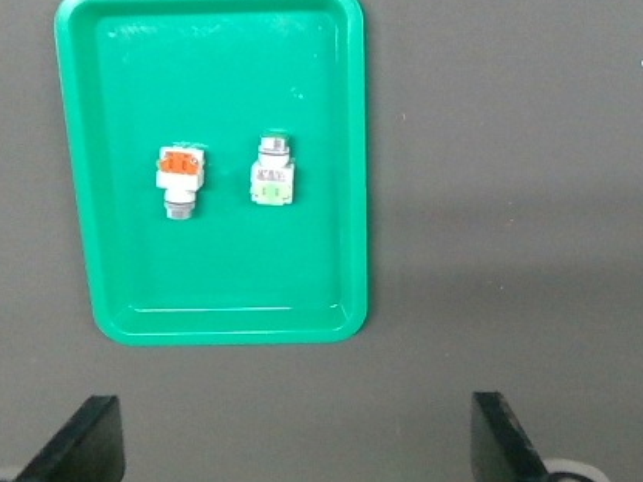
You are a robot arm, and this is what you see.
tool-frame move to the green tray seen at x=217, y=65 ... Left: 99 millimeters, then up: 157 millimeters, then forward: 392 millimeters
